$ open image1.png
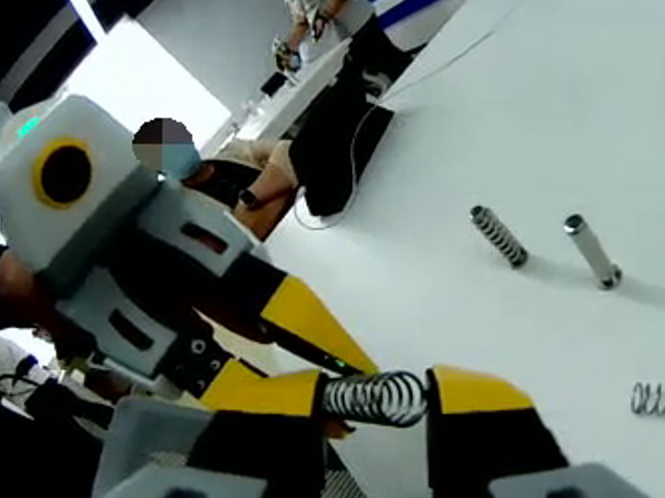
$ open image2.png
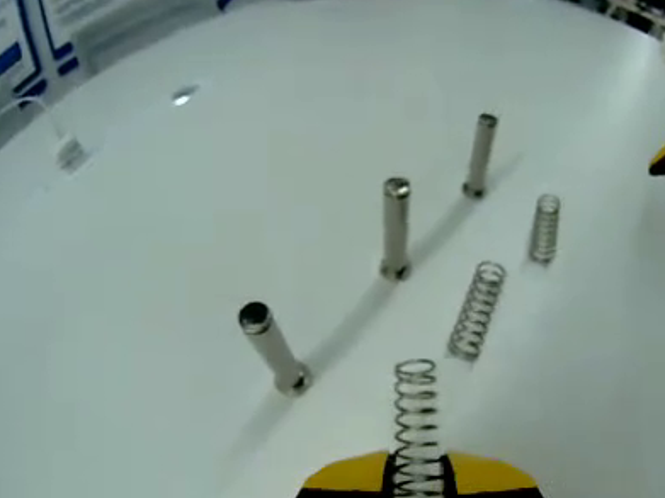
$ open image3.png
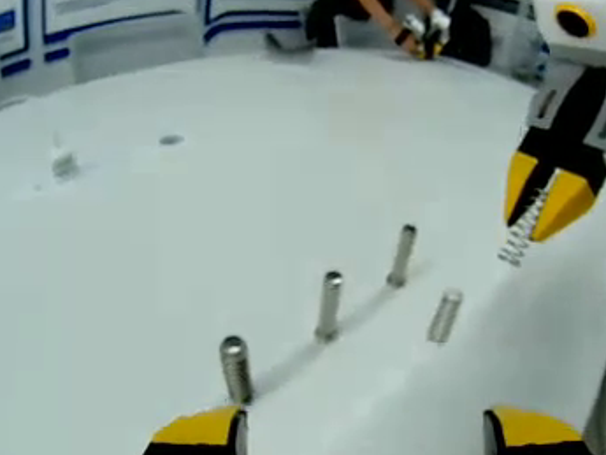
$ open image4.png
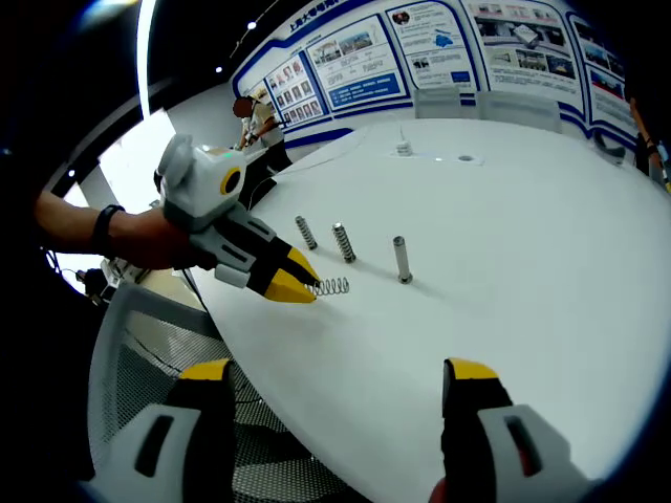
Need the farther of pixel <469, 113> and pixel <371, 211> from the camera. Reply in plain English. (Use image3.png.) That would be pixel <469, 113>.
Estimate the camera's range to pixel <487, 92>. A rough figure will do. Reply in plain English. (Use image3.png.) 1.08 m or so.
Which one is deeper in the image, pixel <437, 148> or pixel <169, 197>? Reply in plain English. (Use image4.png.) pixel <437, 148>
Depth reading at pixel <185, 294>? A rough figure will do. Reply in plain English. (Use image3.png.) Approximately 0.29 m.
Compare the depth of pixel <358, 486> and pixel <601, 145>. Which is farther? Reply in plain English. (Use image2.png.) Pixel <601, 145> sits farther back.
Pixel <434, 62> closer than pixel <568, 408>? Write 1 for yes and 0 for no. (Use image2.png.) 0
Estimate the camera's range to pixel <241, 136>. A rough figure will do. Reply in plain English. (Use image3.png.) 0.55 m from the camera.
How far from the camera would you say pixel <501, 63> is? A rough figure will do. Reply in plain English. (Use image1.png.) 0.49 m from the camera.
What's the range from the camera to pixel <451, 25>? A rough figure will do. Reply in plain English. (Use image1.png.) The depth is 0.79 m.
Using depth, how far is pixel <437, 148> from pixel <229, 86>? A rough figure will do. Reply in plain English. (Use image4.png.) 5.10 m or so.
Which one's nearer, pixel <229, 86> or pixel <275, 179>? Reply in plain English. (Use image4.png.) Pixel <275, 179> is the nearer one.
